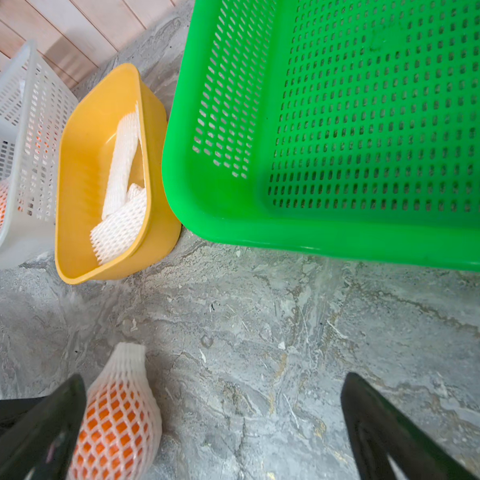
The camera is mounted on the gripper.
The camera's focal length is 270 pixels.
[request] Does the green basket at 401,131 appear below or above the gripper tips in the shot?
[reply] above
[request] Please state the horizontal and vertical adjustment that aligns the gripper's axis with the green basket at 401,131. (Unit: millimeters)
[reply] right 140 mm and up 64 mm
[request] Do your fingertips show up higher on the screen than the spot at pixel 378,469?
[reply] yes
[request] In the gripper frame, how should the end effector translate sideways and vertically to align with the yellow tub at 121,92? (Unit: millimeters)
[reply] left 133 mm and up 89 mm
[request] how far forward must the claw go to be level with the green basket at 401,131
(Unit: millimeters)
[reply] around 155 mm
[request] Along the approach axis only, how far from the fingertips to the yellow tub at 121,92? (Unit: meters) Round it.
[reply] around 0.34 m
